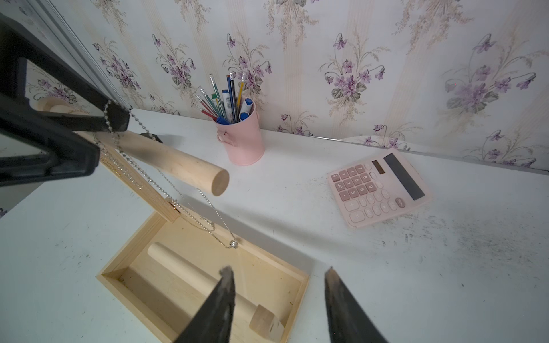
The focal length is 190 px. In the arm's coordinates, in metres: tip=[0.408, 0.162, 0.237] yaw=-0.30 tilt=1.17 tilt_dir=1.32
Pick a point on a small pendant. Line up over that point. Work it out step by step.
Small pendant: at (234, 244)
Where the gripper would land: (293, 320)
Error right in the picture ≈ -0.100 m
Error up in the picture ≈ 0.102 m
Picture right, in the arm's axes = (cos(yaw), sin(yaw)) = (cos(-0.30), sin(-0.30)) = (0.955, -0.296)
Picture up, in the arm's axes = (-sin(yaw), cos(yaw)) = (0.296, 0.955)
Move = error right · picture right + error up · picture up = -0.100 · (0.955, -0.296) + 0.102 · (0.296, 0.955) = (-0.065, 0.127) m
New position = tip + move = (0.408, 0.162) + (-0.065, 0.127) = (0.343, 0.289) m
Distance to move = √((-0.065)² + 0.127²) = 0.143 m
Already lined up (within 0.02 m)? 0.143 ≥ 0.02, so no
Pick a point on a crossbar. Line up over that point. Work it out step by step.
Crossbar: at (177, 166)
Where the gripper would land: (293, 320)
Error right in the picture ≈ -0.067 m
Error up in the picture ≈ 0.062 m
Picture right, in the arm's axes = (cos(yaw), sin(yaw)) = (cos(-0.30), sin(-0.30)) = (0.955, -0.296)
Picture up, in the arm's axes = (-sin(yaw), cos(yaw)) = (0.296, 0.955)
Move = error right · picture right + error up · picture up = -0.067 · (0.955, -0.296) + 0.062 · (0.296, 0.955) = (-0.046, 0.079) m
New position = tip + move = (0.408, 0.162) + (-0.046, 0.079) = (0.362, 0.241) m
Distance to move = √((-0.046)² + 0.079²) = 0.091 m
Already lined up (within 0.02 m)? 0.091 ≥ 0.02, so no
